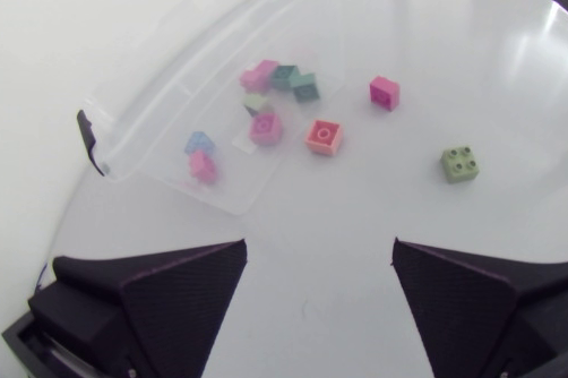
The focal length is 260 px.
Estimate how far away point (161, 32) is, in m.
0.44
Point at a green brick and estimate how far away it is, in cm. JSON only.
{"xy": [458, 159], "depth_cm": 23.2}
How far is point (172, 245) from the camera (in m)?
0.28
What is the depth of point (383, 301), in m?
0.21
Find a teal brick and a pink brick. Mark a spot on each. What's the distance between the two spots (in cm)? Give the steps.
Teal brick: at (302, 82), depth ≈ 25.1 cm
Pink brick: at (383, 87), depth ≈ 27.5 cm
Difference across the image ≈ 9.0 cm
Depth difference = 27.5 − 25.1 = 2.4 cm
Straight-line distance = √(difference across the image² + depth difference²) = √(9.0² + 2.4²) = 9.3 cm
